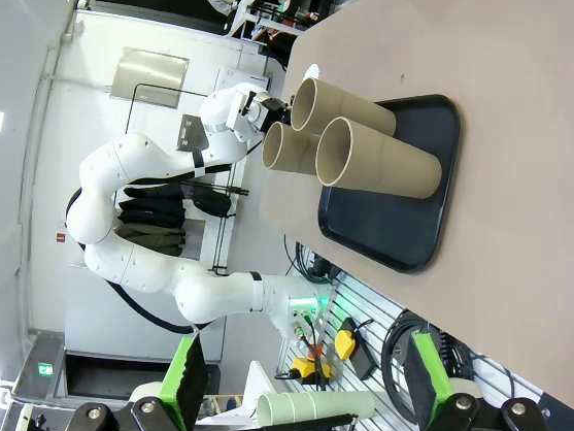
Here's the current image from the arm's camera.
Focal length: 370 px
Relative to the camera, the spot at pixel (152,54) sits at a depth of 385 centimeters.
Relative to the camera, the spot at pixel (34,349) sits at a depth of 373 centimeters.
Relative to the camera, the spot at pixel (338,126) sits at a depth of 47 centimeters.
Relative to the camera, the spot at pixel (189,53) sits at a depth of 401 centimeters.
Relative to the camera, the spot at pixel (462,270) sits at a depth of 43 centimeters.
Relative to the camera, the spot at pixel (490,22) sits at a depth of 42 centimeters.
